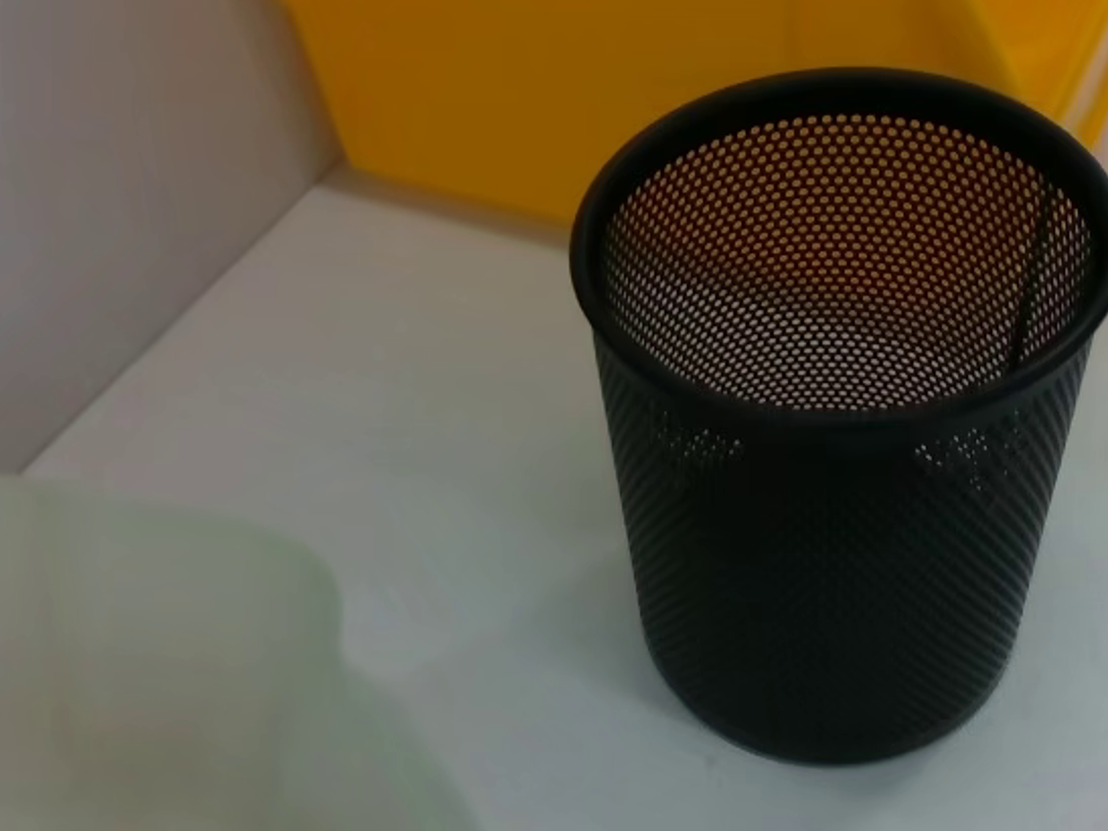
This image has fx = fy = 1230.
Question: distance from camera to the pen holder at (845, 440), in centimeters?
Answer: 16.7 cm.

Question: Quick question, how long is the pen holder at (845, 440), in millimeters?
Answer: 127 mm.

